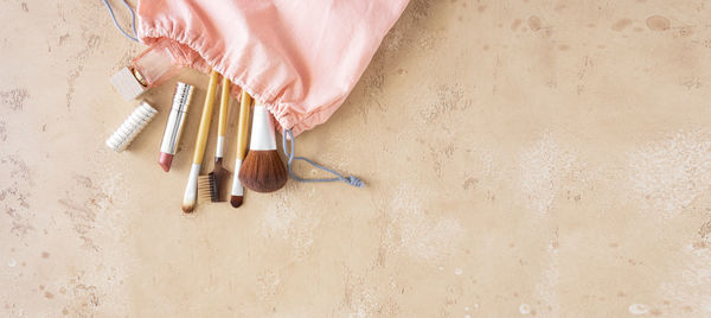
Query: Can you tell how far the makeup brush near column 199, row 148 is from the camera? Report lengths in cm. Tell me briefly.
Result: Depth: 39.6 centimetres.
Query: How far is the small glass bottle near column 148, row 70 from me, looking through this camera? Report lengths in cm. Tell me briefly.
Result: Its depth is about 39.9 centimetres.
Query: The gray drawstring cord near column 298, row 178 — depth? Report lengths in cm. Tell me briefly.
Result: Its depth is about 40.7 centimetres.
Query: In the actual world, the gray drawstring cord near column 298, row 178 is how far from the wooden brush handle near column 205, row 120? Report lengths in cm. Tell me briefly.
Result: Around 9.6 centimetres, point to point.
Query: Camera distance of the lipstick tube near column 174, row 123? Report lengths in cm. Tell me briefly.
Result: Depth: 39.5 centimetres.
